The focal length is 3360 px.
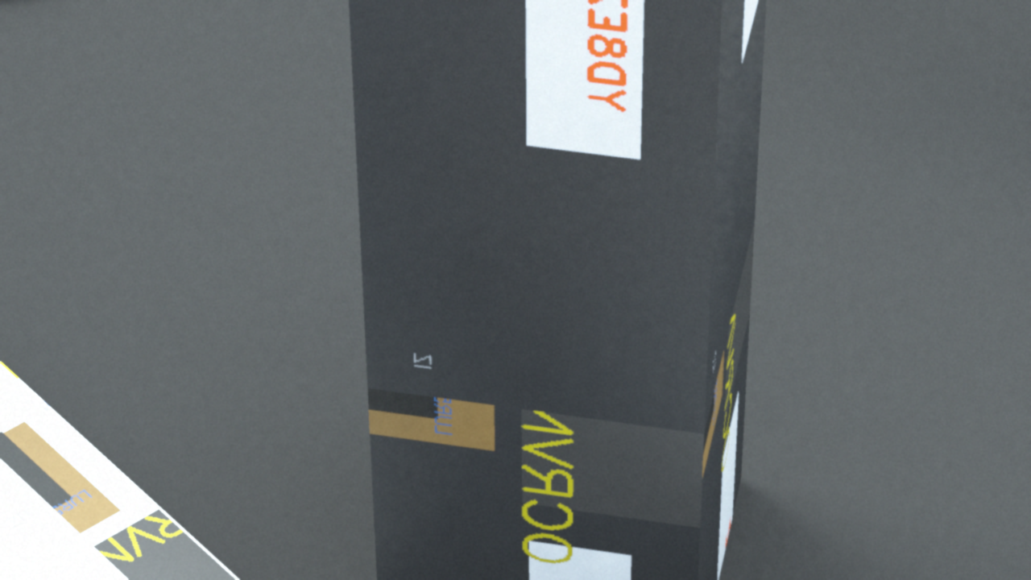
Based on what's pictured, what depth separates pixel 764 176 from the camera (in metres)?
0.811

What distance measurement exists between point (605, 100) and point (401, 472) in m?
0.106

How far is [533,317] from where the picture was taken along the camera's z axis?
0.626 meters

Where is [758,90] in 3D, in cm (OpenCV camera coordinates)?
(4.7, -3.9, 65.5)

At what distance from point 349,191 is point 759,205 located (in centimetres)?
9.8

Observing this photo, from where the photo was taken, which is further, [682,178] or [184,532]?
[184,532]

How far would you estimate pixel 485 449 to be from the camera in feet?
2.137

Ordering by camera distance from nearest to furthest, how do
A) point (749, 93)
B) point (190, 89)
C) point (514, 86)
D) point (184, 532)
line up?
1. point (514, 86)
2. point (749, 93)
3. point (184, 532)
4. point (190, 89)

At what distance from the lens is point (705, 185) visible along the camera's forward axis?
23.51 inches

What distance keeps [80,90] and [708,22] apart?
0.300 metres

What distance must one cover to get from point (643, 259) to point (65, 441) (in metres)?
0.171

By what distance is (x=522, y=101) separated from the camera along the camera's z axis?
0.593 metres

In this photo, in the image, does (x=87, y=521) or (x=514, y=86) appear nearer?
(x=514, y=86)

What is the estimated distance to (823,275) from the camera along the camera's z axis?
784mm

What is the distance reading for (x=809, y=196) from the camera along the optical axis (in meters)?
0.805

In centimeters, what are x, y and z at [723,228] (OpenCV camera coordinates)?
(3.9, -1.1, 62.3)

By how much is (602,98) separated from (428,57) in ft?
0.103

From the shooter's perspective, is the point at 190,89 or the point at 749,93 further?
the point at 190,89

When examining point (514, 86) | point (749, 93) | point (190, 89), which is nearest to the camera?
point (514, 86)

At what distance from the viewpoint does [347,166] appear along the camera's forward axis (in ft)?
2.675

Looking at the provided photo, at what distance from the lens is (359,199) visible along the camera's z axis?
0.616 metres

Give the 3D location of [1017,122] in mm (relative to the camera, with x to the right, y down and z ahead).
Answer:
(123, -41, 826)

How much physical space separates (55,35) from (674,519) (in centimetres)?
27.4
